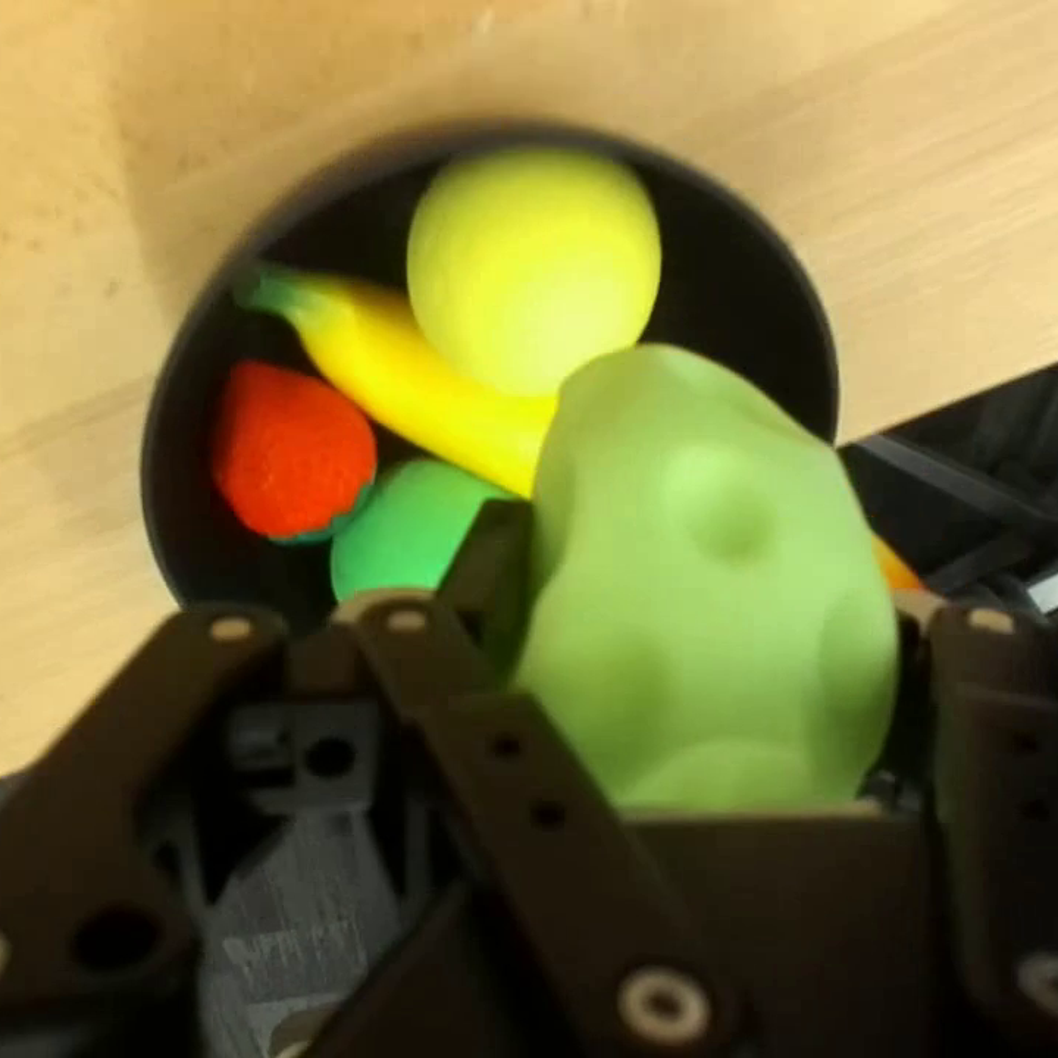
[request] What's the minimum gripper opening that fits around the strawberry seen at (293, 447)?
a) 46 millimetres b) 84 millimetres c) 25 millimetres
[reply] a) 46 millimetres
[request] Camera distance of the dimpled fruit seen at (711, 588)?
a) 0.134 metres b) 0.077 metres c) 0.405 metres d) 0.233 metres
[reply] a) 0.134 metres
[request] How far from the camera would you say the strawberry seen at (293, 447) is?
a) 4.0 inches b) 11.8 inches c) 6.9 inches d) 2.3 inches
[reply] b) 11.8 inches
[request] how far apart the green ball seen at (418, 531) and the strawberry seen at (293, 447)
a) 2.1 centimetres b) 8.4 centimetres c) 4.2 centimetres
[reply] c) 4.2 centimetres
